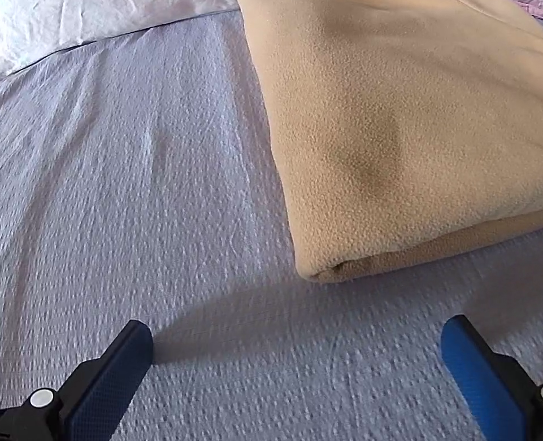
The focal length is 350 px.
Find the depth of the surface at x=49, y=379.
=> About 10.6 cm
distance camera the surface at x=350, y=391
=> About 10.0 cm
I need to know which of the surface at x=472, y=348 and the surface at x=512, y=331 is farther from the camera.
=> The surface at x=512, y=331
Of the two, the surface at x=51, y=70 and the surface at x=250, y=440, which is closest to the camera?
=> The surface at x=250, y=440
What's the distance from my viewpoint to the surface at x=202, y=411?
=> About 9.9 cm
